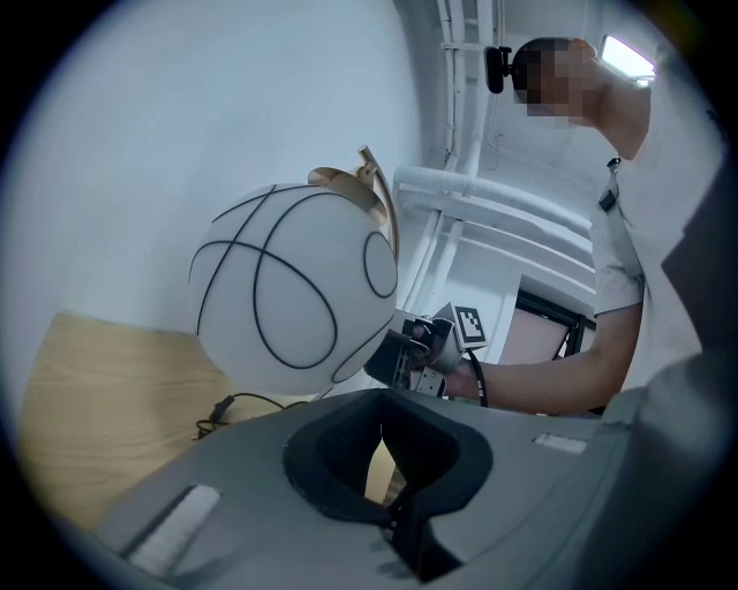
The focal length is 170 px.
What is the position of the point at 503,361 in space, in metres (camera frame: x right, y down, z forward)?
(1.099, 0.553, 1.196)

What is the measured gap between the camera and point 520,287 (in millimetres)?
1300

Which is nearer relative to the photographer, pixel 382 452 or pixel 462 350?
pixel 462 350

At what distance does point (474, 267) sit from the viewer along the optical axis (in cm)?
130.2

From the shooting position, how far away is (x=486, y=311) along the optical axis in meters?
1.20

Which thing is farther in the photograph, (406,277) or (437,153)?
(437,153)

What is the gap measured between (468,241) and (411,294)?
763mm

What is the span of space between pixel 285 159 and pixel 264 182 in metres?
0.11

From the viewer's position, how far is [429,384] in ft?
0.62

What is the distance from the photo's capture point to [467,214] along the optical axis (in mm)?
1132

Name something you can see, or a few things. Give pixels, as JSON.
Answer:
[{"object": "globe", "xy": [288, 293]}]

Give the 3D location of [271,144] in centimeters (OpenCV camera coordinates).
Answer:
(-29.5, -44.7, 37.6)

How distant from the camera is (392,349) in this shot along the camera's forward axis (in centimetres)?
23.5

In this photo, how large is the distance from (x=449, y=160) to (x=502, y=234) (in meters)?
0.84

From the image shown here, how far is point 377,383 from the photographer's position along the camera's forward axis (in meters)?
1.09

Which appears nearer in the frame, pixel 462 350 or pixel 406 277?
pixel 462 350

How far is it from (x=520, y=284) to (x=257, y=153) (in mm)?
1895

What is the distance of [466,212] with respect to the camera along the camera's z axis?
1126 mm
